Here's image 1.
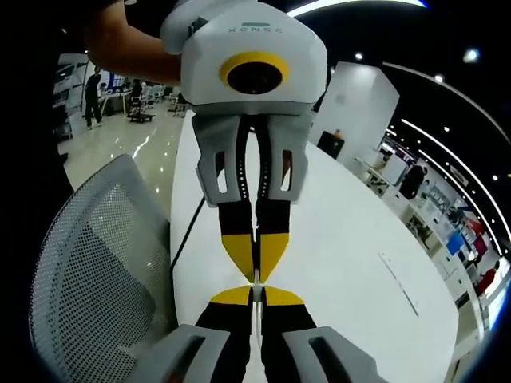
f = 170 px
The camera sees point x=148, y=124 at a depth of 128.7 inches.
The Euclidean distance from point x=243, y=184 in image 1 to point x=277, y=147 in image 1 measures 1.5 inches.
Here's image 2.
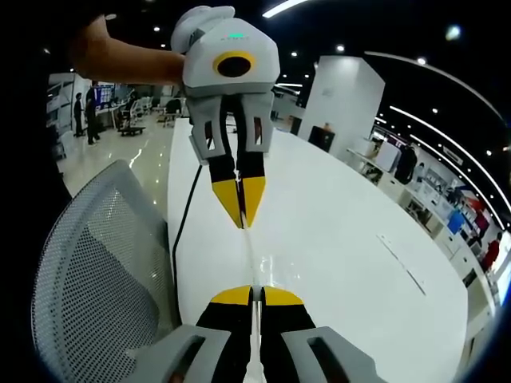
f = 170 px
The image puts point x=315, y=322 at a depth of 8.3 inches.
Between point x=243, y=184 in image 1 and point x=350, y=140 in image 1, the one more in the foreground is point x=243, y=184 in image 1.
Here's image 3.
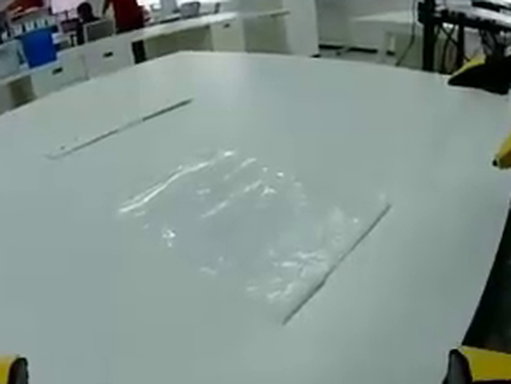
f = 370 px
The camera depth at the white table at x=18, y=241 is 13.4 inches.
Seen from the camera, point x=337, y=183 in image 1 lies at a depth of 33.2 inches.
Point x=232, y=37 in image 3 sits 122.1 inches from the camera.
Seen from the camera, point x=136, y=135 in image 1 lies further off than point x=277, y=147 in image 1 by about 99.3 inches.
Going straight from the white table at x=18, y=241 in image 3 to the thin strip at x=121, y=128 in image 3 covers 12.9 inches.
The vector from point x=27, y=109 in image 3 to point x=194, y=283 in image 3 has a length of 38.1 inches.
